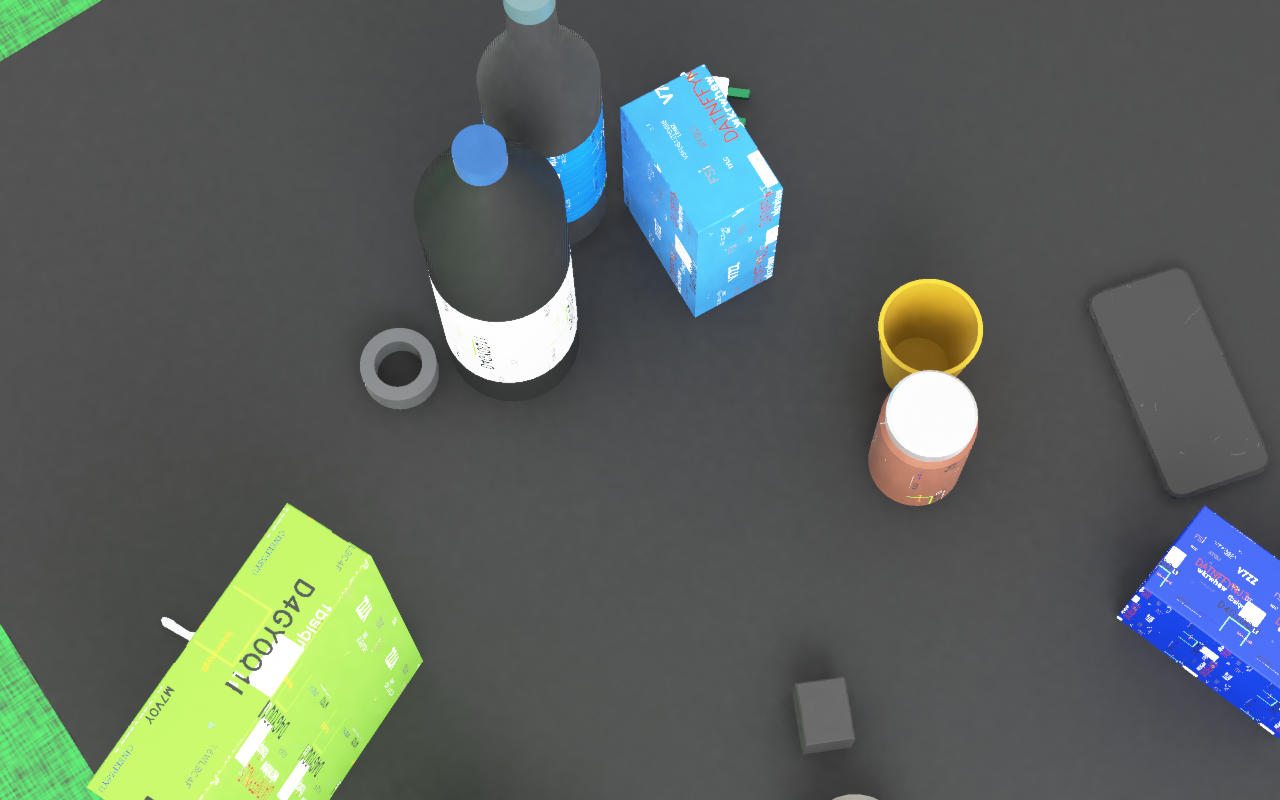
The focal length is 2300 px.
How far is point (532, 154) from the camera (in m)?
1.33
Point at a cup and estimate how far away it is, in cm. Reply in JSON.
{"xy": [928, 330], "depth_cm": 153.6}
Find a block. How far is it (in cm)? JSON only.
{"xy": [823, 715], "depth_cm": 143.7}
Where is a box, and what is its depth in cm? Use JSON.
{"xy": [700, 189], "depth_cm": 142.2}
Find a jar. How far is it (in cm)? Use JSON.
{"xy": [923, 437], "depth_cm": 141.3}
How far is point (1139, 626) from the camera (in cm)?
147.3
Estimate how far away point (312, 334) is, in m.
1.56
